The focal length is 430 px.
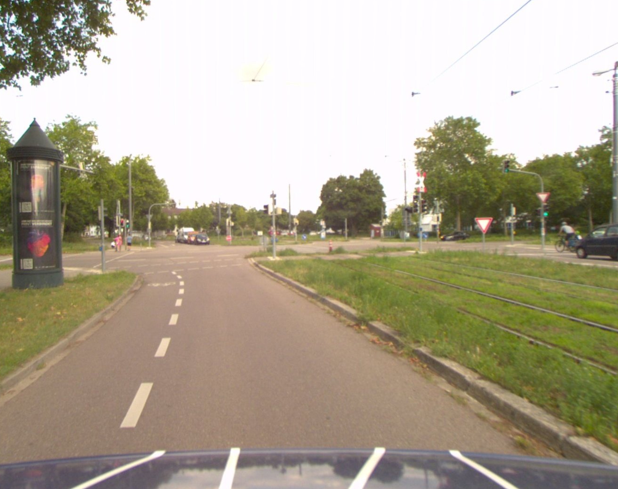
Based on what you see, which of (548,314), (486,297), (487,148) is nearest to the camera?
(548,314)

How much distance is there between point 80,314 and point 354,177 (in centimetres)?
7558

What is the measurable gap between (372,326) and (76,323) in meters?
5.26

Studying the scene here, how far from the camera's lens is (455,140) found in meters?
70.6

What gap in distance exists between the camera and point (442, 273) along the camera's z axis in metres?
16.0

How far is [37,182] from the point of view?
11.8 m

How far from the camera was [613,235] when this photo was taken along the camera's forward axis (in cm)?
2136

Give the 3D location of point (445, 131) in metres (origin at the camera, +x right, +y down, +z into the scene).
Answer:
(19.05, -16.57, 66.53)

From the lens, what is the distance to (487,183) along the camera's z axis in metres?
66.0

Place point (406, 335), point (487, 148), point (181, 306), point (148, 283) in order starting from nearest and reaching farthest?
point (406, 335) < point (181, 306) < point (148, 283) < point (487, 148)

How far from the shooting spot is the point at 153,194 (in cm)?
5805

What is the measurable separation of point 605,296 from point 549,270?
5.13 m

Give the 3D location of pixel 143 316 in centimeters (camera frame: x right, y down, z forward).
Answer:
(-352, 153, 855)

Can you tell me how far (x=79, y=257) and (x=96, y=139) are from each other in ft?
73.7

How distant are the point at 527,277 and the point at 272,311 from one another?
31.6ft

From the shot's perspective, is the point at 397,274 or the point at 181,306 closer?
the point at 181,306

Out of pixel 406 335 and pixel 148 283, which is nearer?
pixel 406 335

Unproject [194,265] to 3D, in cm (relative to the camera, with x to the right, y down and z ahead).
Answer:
(-586, 108, 2081)

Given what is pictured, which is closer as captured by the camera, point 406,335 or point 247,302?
point 406,335

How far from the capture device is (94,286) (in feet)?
41.2

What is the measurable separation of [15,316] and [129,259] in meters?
18.9

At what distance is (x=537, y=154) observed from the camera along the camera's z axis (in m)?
81.9

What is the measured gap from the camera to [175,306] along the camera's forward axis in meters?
9.71
